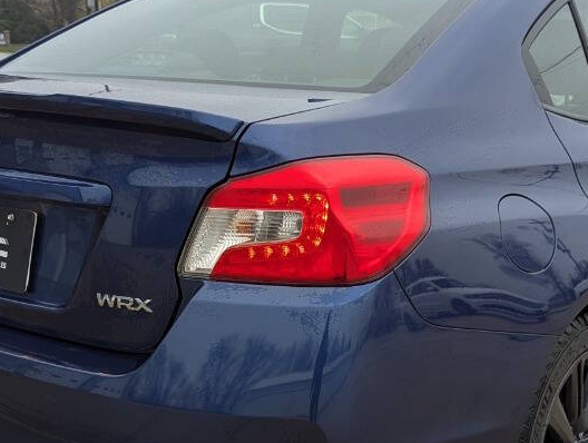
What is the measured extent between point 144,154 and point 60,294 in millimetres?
336

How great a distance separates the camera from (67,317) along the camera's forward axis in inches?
83.3

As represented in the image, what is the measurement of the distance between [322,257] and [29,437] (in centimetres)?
71

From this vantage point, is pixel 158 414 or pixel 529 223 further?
pixel 529 223

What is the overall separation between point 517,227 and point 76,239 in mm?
910

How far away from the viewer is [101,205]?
2058mm

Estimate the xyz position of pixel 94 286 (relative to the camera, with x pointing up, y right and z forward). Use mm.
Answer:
(-127, -384, 2067)

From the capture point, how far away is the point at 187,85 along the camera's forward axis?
244 centimetres

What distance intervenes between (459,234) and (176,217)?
557 mm

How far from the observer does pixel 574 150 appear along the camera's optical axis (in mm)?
2509

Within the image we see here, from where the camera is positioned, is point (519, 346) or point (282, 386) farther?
point (519, 346)

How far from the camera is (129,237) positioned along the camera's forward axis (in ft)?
6.64

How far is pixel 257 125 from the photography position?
78.4 inches

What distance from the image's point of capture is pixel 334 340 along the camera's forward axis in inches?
73.6

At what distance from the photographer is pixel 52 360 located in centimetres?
210

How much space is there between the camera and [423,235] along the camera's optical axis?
203 cm

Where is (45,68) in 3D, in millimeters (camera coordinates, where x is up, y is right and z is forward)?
(399, -651, 2860)

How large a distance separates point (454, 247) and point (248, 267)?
0.43 m

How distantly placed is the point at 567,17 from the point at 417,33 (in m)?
0.53

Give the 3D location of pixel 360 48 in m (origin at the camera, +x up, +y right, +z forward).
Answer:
(0.40, 0.16, 2.51)
